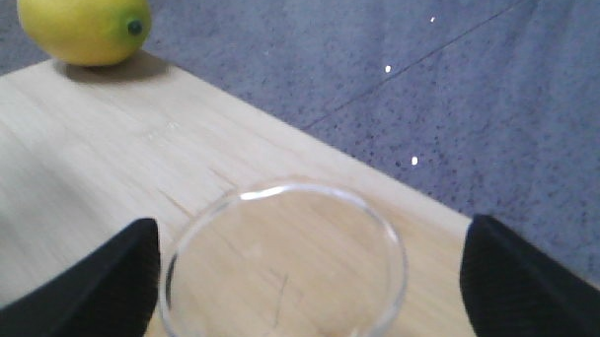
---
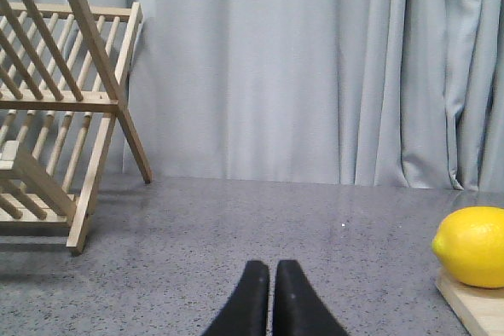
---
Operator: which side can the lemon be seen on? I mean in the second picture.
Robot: right
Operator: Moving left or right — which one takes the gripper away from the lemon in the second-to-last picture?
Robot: right
